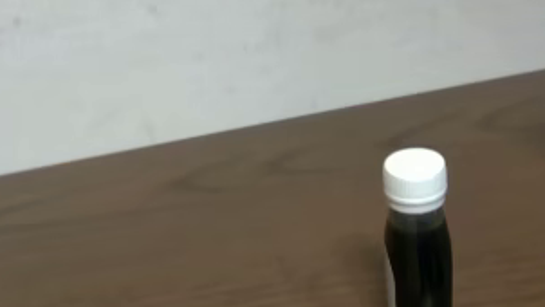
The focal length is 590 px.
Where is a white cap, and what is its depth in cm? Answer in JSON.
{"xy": [415, 165], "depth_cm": 27.8}
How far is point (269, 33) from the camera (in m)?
0.577
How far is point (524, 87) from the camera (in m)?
0.614
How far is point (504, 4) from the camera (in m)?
0.605
